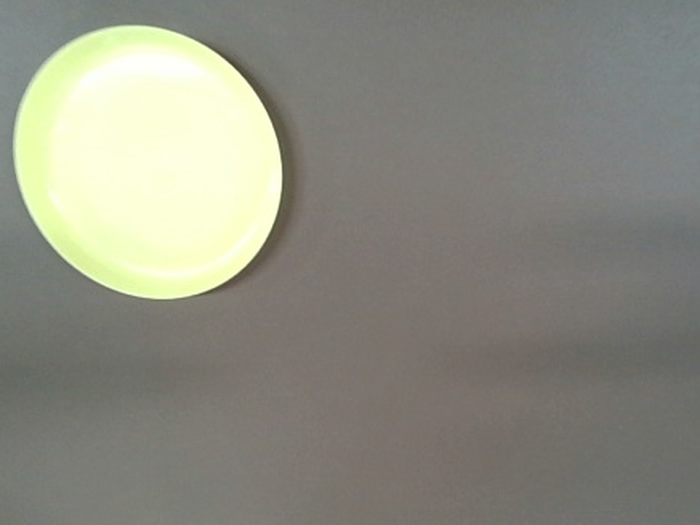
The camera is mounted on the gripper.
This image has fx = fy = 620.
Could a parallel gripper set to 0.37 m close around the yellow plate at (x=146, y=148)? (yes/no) Yes
